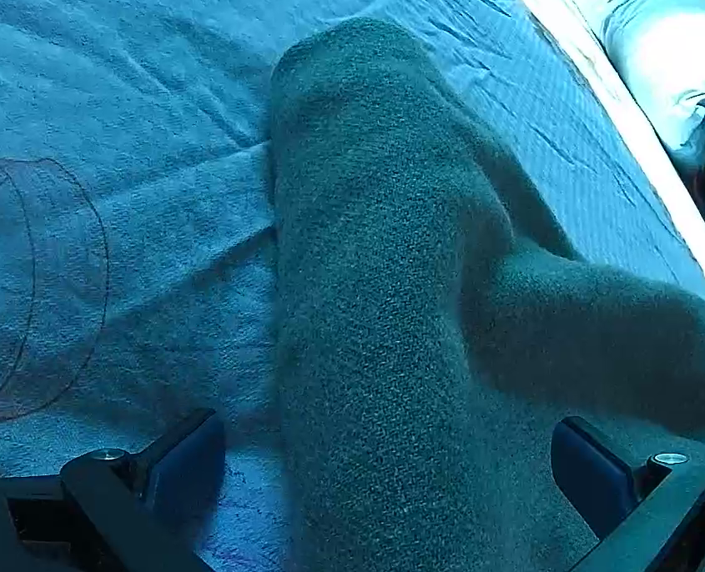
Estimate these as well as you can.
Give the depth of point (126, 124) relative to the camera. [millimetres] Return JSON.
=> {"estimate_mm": 160}
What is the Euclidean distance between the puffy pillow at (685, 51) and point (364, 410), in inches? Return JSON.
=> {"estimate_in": 36.3}
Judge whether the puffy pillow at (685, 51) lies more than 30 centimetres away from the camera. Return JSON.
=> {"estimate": true}
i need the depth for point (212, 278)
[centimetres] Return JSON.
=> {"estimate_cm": 15.4}
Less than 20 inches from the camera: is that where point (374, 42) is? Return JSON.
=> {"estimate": true}
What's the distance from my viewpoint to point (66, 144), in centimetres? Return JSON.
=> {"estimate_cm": 14.3}
